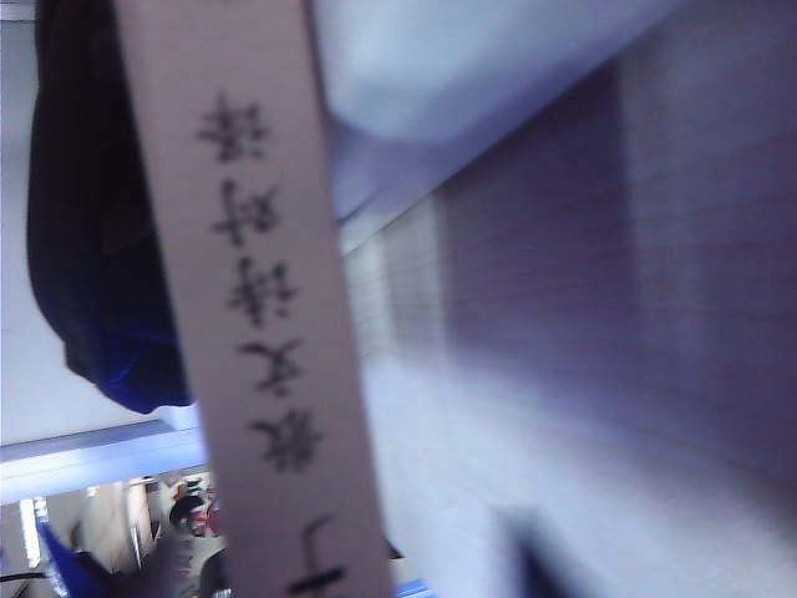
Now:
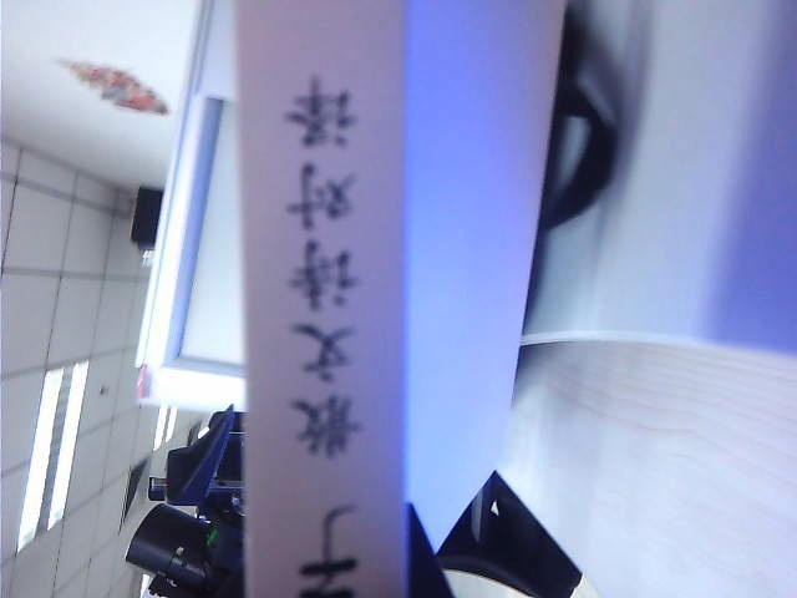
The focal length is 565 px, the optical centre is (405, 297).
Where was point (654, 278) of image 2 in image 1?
hidden
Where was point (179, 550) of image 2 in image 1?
out of view
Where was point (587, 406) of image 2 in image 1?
hidden
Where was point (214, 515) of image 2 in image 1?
out of view
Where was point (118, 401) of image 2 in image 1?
out of view
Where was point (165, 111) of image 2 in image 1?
out of view
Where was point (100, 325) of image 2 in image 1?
out of view
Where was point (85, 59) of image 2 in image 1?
out of view
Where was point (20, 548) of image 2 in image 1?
out of view
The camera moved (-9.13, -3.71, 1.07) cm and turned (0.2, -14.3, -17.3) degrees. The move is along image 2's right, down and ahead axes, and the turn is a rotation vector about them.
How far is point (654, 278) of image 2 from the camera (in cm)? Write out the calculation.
Match in image 1: hidden, so can't triangulate
Estimated depth: about 22.7 cm
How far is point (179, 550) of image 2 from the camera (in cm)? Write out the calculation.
Match in image 1: out of view, so can't triangulate
Estimated depth: about 51.9 cm
